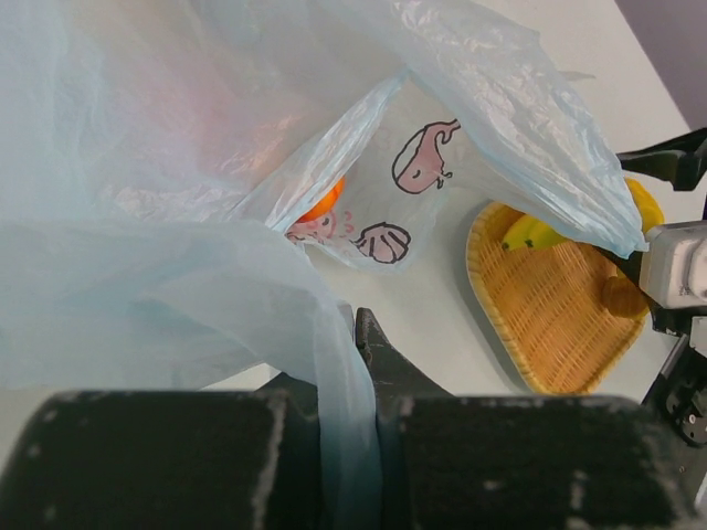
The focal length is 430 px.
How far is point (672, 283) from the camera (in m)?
0.228
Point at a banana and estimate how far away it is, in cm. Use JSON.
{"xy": [544, 236], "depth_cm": 36.1}
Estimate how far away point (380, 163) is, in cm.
33.7
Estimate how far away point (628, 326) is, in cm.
44.2
